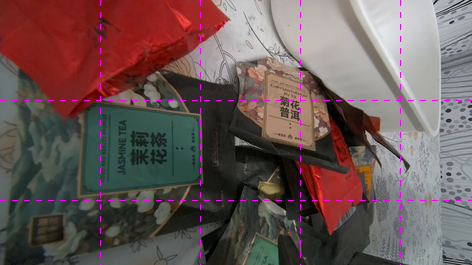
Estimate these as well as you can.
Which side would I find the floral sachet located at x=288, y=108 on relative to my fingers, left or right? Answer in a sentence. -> To grasp the floral sachet located at x=288, y=108, the jaws have to slide right.
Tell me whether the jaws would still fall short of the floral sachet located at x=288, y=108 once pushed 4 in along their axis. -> no
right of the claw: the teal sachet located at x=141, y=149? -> no
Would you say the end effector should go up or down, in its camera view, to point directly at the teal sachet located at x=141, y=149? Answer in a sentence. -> In the camera picture, the vertical way to aim at the teal sachet located at x=141, y=149 is up.
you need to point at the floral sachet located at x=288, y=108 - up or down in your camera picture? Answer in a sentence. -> In my own camera frame, to point at the floral sachet located at x=288, y=108 I have to go up.
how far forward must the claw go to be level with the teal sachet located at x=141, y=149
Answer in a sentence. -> The approach-axis offset between the TCP and the teal sachet located at x=141, y=149 is 0.4 in.
